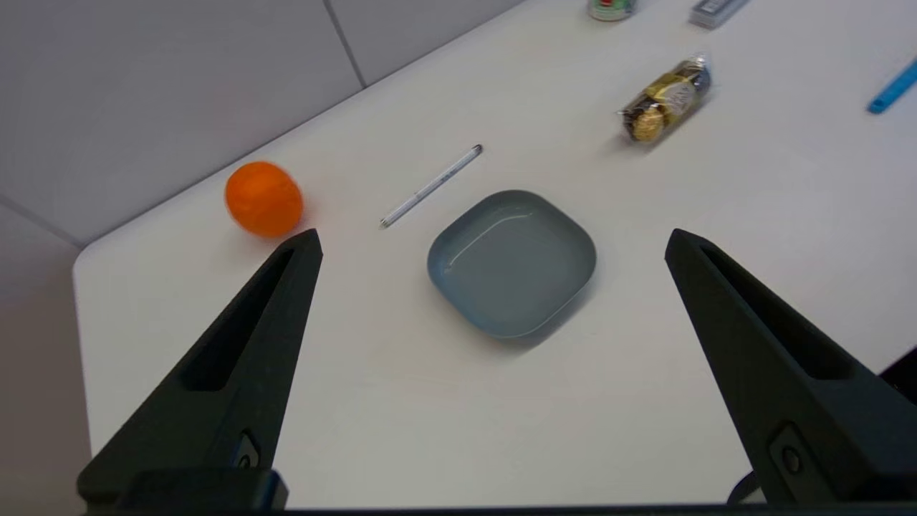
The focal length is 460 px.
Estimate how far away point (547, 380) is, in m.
0.38
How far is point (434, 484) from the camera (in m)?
0.35
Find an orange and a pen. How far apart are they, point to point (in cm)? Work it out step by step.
Orange: at (262, 190), depth ≈ 45.2 cm
Pen: at (473, 153), depth ≈ 50.8 cm
Difference in the image plane ≈ 21.4 cm
Depth difference = 50.8 - 45.2 = 5.6 cm
Distance = √(difference in the image plane² + depth difference²) = √(21.4² + 5.6²) = 22.1 cm
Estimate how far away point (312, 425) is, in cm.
39.3
